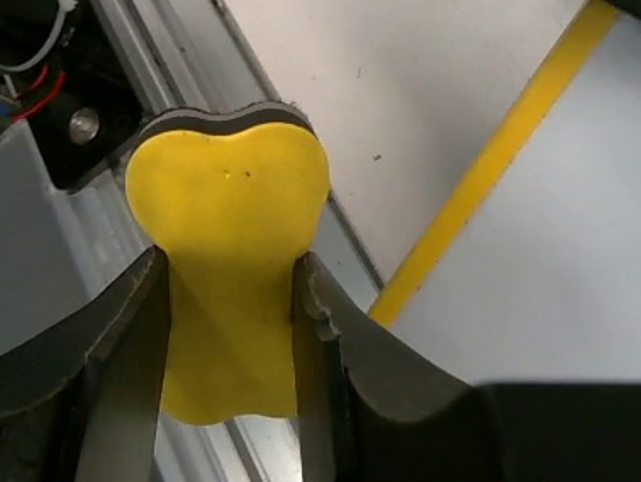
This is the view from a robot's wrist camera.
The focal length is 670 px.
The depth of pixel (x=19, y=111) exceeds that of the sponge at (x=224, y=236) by 22.9 centimeters.
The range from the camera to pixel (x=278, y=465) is 29.5 centimeters.
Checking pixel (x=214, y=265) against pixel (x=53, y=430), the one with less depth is pixel (x=53, y=430).
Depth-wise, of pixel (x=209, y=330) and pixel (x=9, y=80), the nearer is pixel (x=209, y=330).
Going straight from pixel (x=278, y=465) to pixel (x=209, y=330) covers 17.2 centimeters.
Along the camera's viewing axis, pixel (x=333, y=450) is 6.6 centimeters out.
